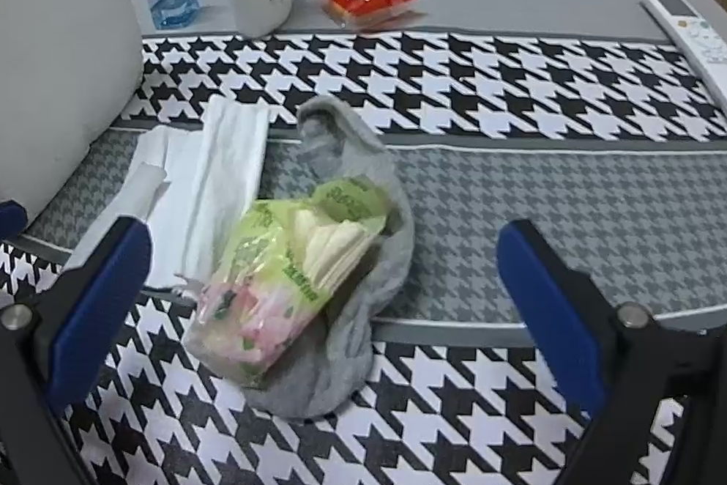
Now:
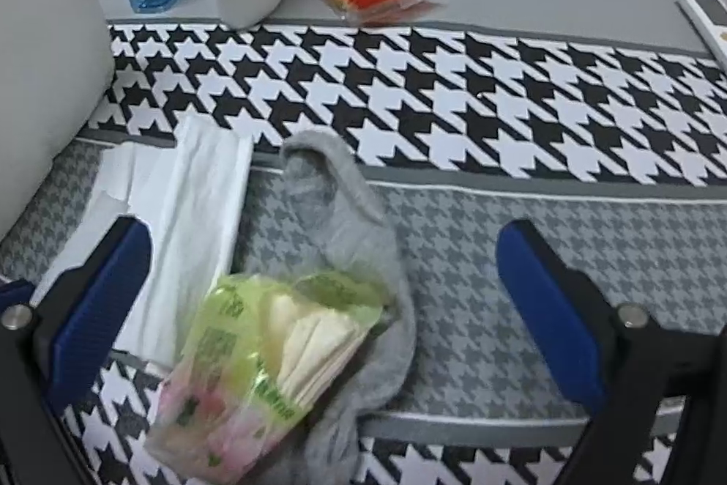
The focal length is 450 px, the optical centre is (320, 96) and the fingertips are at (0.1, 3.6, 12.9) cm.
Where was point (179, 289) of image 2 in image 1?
[214, 222]
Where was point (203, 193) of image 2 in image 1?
[229, 153]
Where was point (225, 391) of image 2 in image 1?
[258, 287]
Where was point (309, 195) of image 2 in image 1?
[321, 150]
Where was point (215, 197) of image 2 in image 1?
[239, 157]
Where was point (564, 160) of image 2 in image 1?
[535, 124]
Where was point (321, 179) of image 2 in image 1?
[331, 137]
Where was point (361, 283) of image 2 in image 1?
[368, 190]
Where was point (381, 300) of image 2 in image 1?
[385, 207]
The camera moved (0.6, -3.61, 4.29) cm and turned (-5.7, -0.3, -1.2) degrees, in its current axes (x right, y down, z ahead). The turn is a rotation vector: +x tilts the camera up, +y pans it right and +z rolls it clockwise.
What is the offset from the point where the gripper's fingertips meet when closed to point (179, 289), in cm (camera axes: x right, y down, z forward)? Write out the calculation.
In image 1: (214, 222)
Lens distortion: too large to triangulate
Estimated depth ≈ 15.5 cm
Right of the camera ≈ -5.4 cm
Down from the camera ≈ 7.4 cm
Offset = (right, down, depth) − fingertips = (-5.4, 7.4, 15.5) − (0.1, 3.6, 12.9) = (-5.5, 3.8, 2.6) cm
Is that point where the fingertips would close? no
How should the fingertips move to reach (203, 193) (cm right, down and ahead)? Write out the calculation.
In image 1: (229, 153)
Lens distortion: small
Corrected for the turn = (229, 153) rotated by (5.7, 0.3, 1.2) degrees = (231, 106)
Disparity in y = 106 − 193 = -87 px
Pixels from centre = 106 − 96 = 10 px
Depth = (focal length × move down − pixels from centre × move ahead) / disparity = (450 × (-3.61) − 10 × 4.29) / (-87) = (-1624.5 − 42.9) / (-87) = -1667.4 / (-87) = 19.2 cm
Right of the camera ≈ -5.2 cm
Down from the camera ≈ 4.3 cm
Offset = (right, down, depth) − fingertips = (-5.2, 4.3, 19.2) − (0.1, 3.6, 12.9) = (-5.3, 0.7, 6.3) cm
Is that point where the fingertips would close? no
